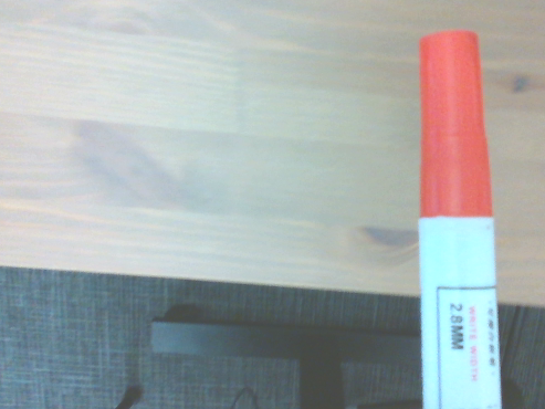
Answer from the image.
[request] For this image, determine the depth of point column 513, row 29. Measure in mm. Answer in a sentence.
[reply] The depth of point column 513, row 29 is 307 millimetres.
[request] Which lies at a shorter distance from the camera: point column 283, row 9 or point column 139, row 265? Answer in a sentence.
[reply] Point column 283, row 9 and point column 139, row 265 differ in depth, and the closer of them is point column 283, row 9.
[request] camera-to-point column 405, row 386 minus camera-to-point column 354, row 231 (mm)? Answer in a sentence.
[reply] Point column 405, row 386 is farther from the camera than point column 354, row 231 by 881 millimetres.
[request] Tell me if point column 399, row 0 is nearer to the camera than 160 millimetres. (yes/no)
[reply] No
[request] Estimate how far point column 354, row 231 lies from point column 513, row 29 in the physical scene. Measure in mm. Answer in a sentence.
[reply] The direct distance between point column 513, row 29 and point column 354, row 231 works out to 126 millimetres.
